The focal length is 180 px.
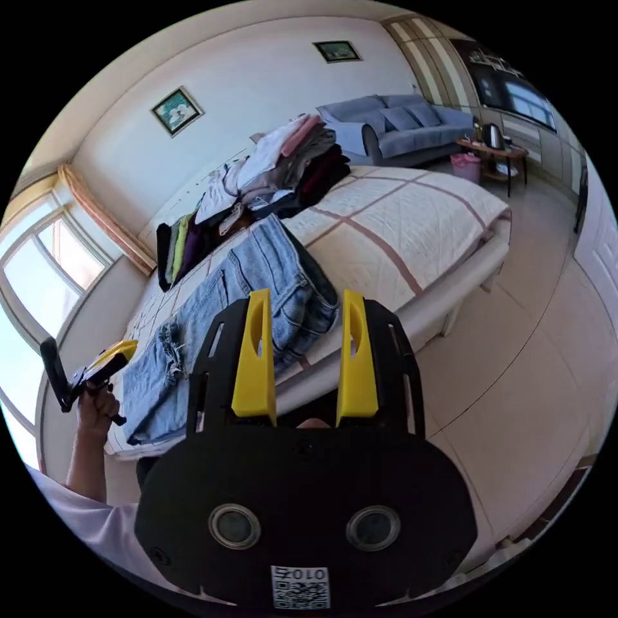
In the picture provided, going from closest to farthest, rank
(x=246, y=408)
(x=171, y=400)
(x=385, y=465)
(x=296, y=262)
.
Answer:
(x=385, y=465), (x=246, y=408), (x=296, y=262), (x=171, y=400)

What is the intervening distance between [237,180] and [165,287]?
622 millimetres

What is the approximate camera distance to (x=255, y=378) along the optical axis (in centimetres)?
6.9

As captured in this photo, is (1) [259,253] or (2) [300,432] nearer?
(2) [300,432]

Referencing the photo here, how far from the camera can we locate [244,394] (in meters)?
0.064

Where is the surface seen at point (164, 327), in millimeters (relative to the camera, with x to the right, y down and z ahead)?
(-398, 32, 397)

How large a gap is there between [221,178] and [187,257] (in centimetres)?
37.4

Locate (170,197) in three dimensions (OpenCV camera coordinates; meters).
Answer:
(-1.629, -1.369, 1.444)

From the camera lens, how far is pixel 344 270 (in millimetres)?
264

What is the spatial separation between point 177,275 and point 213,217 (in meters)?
0.340

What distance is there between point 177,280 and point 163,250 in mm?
162

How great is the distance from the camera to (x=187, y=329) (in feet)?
1.215

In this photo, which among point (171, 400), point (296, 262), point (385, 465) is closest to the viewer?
point (385, 465)

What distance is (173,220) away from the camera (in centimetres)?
160.1

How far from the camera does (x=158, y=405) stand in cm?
32.4

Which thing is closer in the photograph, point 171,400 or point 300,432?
point 300,432

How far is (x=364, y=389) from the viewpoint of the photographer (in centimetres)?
6.7

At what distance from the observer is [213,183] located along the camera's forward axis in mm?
590

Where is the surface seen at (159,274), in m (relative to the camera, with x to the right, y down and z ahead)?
(-0.726, -0.198, 0.678)

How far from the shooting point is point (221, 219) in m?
0.616

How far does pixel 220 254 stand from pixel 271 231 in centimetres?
43.7

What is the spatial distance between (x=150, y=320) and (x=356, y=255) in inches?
36.19

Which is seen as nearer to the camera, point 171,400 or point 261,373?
point 261,373
